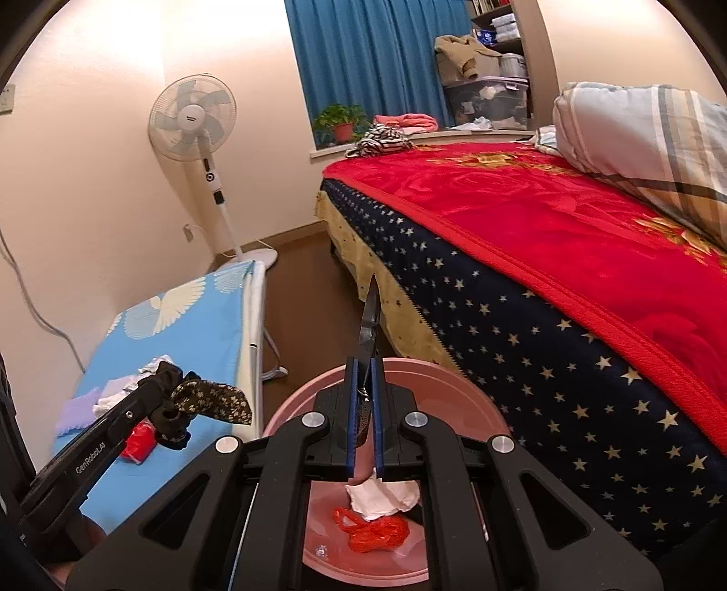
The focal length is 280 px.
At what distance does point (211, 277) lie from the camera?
22.83 inches

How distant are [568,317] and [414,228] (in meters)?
0.226

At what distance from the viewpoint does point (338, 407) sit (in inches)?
3.36

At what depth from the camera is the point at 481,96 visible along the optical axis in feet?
5.176

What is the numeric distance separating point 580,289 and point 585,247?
6.4 cm

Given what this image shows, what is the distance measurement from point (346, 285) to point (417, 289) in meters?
0.827

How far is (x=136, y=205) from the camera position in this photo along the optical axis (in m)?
0.746

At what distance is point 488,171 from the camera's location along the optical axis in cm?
44.8

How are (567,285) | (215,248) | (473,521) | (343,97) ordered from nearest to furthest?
(473,521) → (567,285) → (215,248) → (343,97)

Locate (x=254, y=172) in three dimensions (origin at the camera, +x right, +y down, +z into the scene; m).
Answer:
(-0.614, -0.713, 1.377)

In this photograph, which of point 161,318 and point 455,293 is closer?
point 455,293

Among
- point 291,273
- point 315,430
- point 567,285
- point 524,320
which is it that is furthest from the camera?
point 291,273

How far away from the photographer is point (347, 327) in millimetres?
948

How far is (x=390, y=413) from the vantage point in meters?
0.084

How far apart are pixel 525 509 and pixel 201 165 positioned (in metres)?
1.737

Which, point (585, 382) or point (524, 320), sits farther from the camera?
point (524, 320)

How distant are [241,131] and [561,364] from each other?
165.6 cm

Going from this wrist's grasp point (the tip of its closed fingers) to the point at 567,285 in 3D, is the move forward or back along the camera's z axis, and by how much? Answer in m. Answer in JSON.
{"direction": "forward", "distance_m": 0.032}

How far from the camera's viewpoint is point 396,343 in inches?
19.39

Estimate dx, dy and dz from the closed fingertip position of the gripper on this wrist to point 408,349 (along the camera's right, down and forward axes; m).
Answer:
(0.072, 0.046, 0.316)

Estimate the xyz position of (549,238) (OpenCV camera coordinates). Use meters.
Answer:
(0.172, -0.055, 0.212)

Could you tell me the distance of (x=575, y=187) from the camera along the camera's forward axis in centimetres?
34.7

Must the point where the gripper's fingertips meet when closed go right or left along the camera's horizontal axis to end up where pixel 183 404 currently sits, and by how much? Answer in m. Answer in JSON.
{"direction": "left", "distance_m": 0.133}

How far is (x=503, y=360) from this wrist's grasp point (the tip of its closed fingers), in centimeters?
14.8

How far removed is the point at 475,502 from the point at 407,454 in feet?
0.081

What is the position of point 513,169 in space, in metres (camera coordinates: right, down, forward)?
(0.312, -0.270, 0.476)

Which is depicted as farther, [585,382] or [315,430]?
[585,382]
